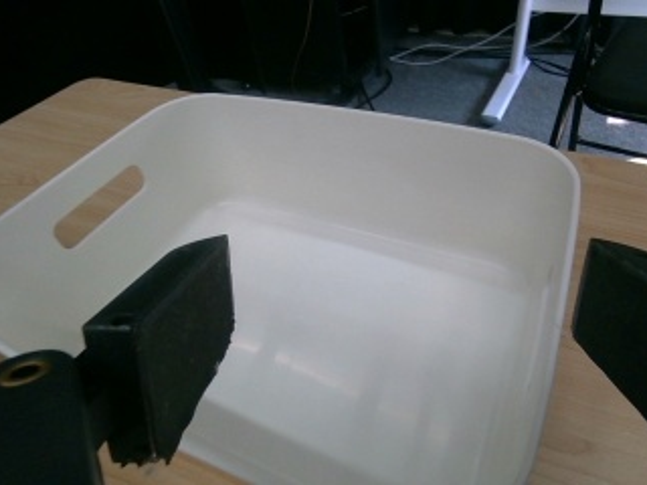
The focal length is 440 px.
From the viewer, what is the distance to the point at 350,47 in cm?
160.5

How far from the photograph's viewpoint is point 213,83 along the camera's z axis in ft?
5.23

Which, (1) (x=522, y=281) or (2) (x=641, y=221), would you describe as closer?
(1) (x=522, y=281)

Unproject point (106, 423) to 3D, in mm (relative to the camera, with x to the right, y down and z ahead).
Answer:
(-31, 26, 66)

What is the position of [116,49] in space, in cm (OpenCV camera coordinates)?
(-58.7, -55.1, 129.6)

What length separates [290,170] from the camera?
32.5 centimetres

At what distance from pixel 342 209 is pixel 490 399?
163mm

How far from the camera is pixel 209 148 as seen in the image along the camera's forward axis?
340mm

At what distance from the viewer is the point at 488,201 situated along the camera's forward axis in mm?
259

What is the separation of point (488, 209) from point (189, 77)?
142.6cm

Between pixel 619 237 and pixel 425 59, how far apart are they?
180.5 cm

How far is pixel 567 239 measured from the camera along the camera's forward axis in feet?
0.58

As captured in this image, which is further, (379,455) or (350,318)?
(350,318)

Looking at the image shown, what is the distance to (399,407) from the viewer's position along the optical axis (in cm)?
23.1

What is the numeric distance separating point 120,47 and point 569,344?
1431 millimetres

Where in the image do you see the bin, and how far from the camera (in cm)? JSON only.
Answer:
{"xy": [336, 152], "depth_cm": 29.4}

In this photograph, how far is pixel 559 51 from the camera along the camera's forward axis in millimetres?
1737

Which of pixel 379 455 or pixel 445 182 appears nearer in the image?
pixel 379 455
